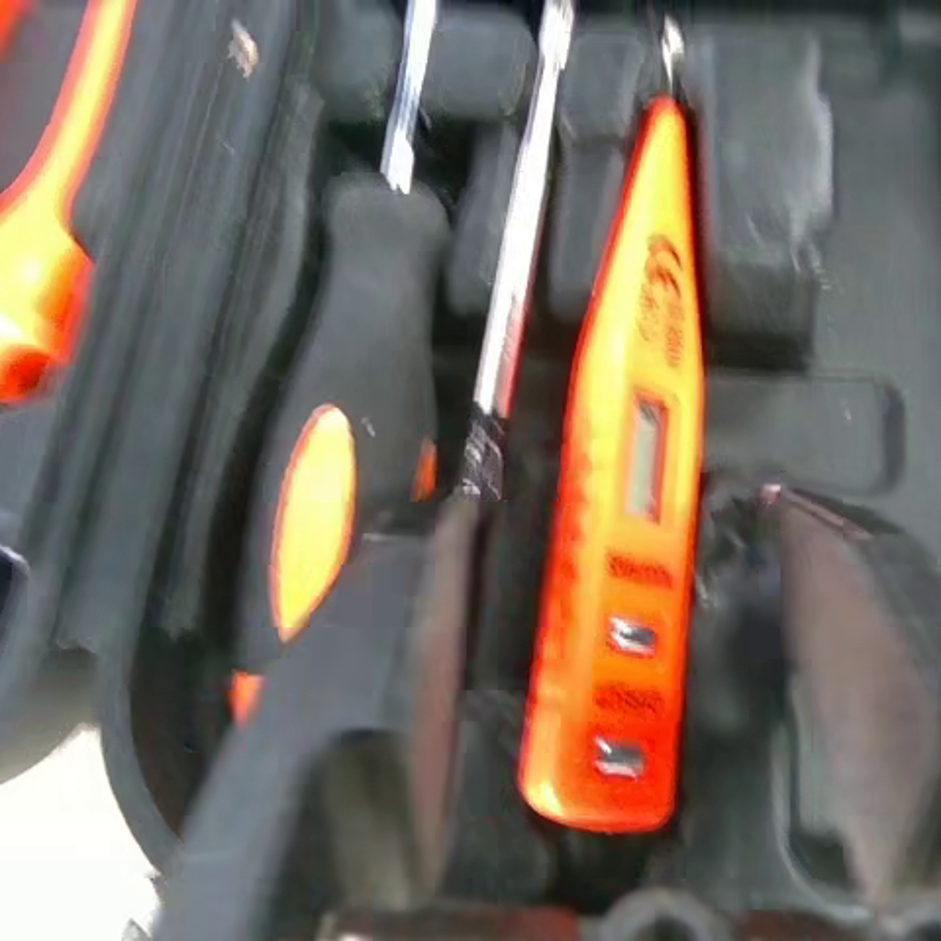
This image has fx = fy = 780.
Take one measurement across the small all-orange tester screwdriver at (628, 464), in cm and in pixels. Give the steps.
Actual size ≈ 2.0 cm
Edges: (561, 459), (700, 470)
Size in the image = √((700 − 561)² + (470 − 459)²) = 139 px
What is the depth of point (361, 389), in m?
0.11
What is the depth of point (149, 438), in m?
0.11
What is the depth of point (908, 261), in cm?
13.1
